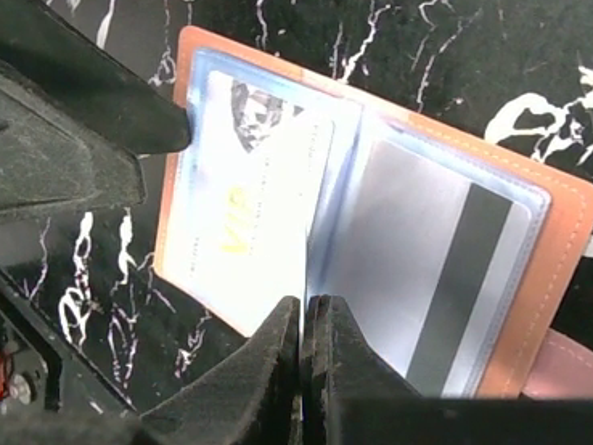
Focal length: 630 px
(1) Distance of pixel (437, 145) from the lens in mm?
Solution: 172mm
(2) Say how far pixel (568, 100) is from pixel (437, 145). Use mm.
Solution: 36mm
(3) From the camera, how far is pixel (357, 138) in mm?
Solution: 186mm
